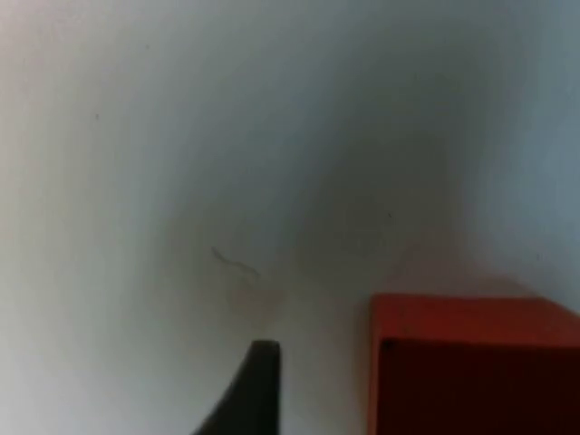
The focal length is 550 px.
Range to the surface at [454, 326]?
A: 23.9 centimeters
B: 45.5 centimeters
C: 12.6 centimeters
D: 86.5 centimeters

C

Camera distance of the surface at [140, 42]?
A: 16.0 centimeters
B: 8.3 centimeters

A

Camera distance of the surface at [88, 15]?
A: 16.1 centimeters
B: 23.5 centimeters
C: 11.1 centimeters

A

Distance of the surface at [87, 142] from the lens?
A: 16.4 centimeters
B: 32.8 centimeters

A

